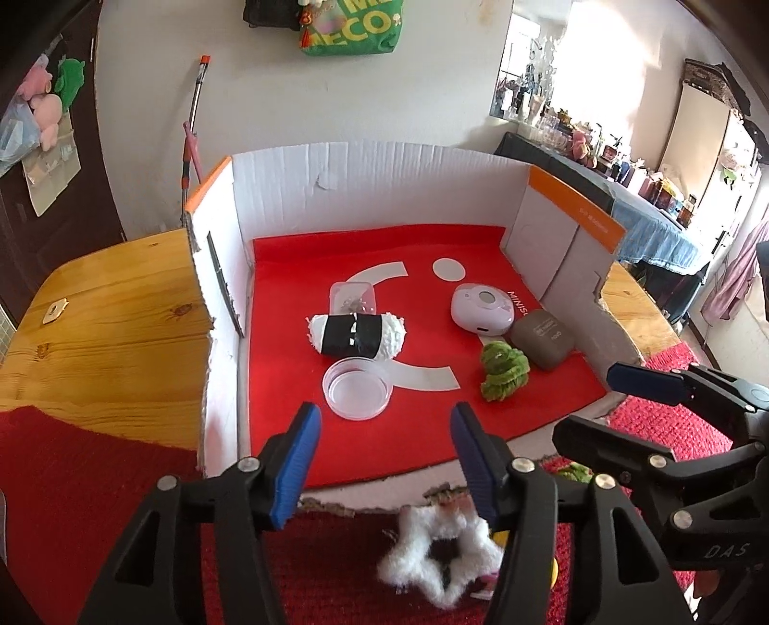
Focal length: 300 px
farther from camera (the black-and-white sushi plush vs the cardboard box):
the cardboard box
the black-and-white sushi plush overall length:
6.1 centimetres
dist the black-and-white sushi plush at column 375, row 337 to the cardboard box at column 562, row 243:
18.9 centimetres
